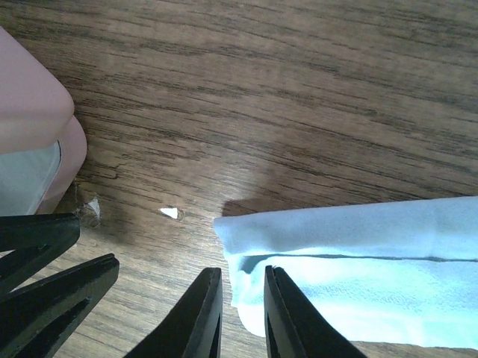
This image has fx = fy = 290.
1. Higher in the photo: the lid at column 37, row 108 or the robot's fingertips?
The lid at column 37, row 108 is higher in the photo.
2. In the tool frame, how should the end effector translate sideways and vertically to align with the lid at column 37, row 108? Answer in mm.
You'd move 58 millimeters left and 55 millimeters up.
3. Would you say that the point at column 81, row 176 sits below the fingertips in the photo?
No.
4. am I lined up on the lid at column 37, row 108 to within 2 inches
No.
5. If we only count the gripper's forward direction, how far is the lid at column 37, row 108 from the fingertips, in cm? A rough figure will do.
1 centimeter.
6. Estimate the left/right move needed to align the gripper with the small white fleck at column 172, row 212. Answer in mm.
29 millimeters left.
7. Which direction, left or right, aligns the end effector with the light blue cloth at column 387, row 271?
Right.
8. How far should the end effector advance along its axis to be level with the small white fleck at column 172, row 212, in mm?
32 millimeters.
